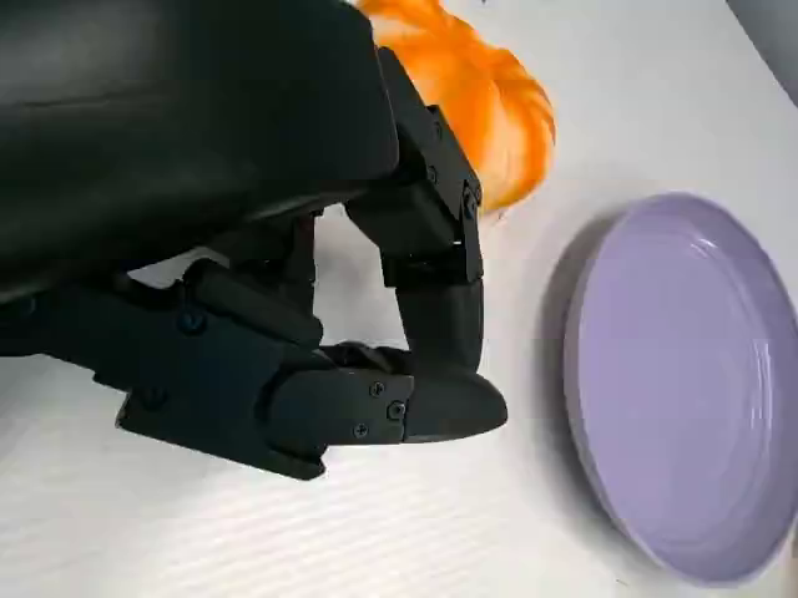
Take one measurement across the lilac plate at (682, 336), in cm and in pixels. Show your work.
Physical size ≈ 19.4 cm
Edge pixels: (681, 193), (681, 574)
Size in pixels = 574 - 193 = 381 px
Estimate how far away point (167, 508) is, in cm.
15.6
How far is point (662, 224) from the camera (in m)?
0.282
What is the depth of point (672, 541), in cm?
24.6
